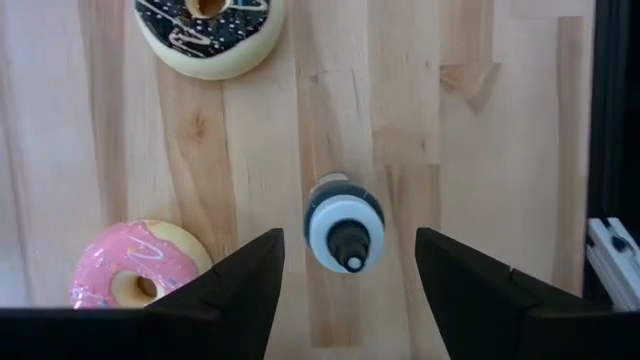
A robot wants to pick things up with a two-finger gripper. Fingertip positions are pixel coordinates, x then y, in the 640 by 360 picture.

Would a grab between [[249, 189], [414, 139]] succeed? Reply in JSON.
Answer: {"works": false, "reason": "slips"}

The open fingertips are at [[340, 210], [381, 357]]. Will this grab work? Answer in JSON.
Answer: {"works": false, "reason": "finger_hits_object"}

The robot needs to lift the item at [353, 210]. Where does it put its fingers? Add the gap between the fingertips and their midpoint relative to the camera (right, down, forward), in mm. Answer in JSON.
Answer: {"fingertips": [[279, 237], [399, 200]], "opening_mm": 53, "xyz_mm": [7, 15, 137]}

